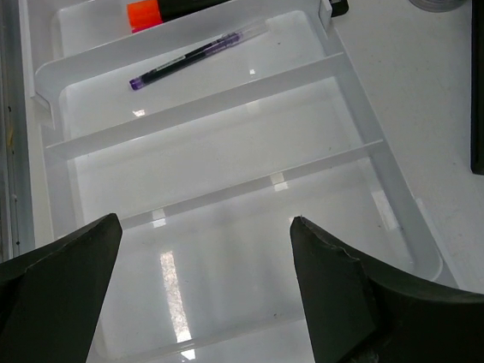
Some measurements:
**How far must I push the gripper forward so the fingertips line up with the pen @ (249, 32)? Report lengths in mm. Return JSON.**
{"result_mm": 238}

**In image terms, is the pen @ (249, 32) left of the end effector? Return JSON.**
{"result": false}

